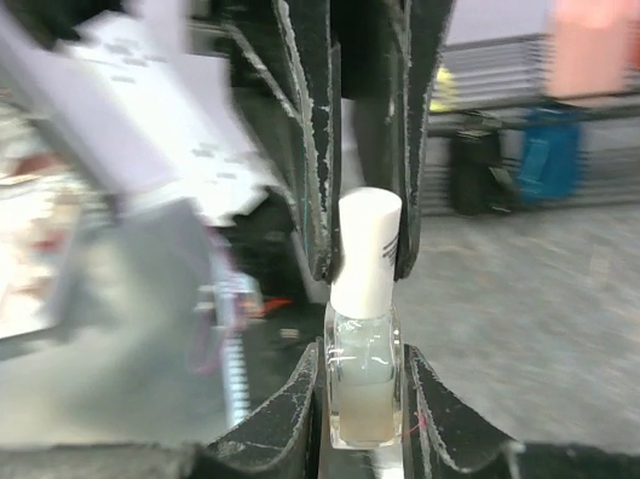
<question>Smaller in real life: the white cap at (361,290) or the bottle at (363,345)?</question>
<answer>white cap</answer>
<question>Imagine sliding the white cap at (361,290) to where the bottle at (363,345) is: how far left/right, up/down and forward/back does it go, by the camera's axes? (Unit: centimetres) Count right and down and forward as positive.</question>
<answer>[+0.1, +1.4, +0.2]</answer>
